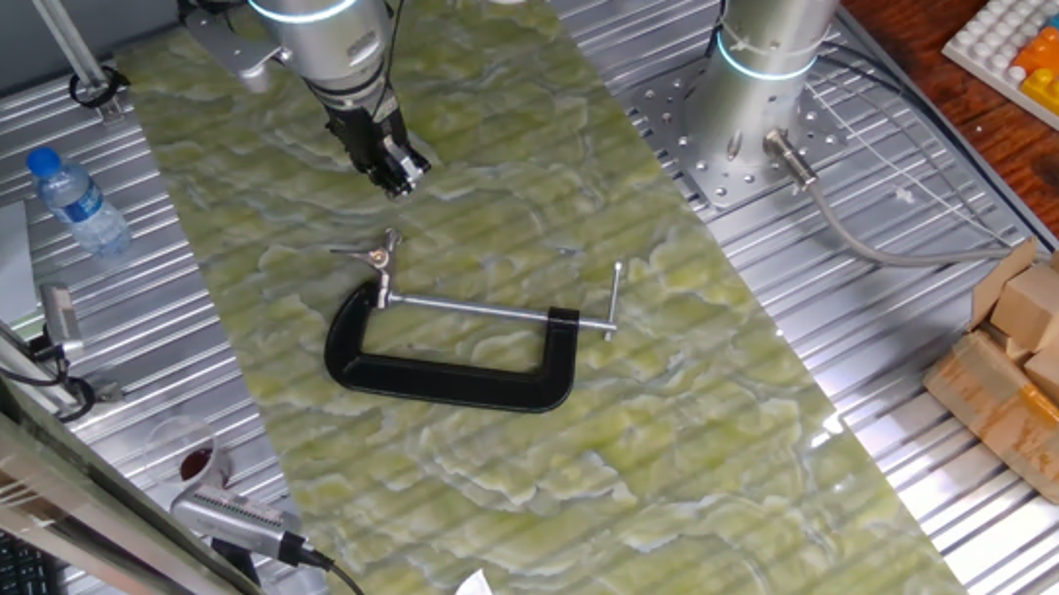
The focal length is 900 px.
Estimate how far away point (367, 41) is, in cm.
72.4
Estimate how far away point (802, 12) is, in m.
0.988
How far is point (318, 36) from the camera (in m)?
0.697
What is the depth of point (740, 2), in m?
1.025
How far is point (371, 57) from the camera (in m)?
0.740
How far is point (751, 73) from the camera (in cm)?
108.2
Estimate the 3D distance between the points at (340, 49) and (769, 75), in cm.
56.7
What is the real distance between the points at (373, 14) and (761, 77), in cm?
54.1
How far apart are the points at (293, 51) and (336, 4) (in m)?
0.065
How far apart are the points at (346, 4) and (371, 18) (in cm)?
3.2
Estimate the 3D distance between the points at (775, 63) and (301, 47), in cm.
58.5
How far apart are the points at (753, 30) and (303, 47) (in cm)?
54.7
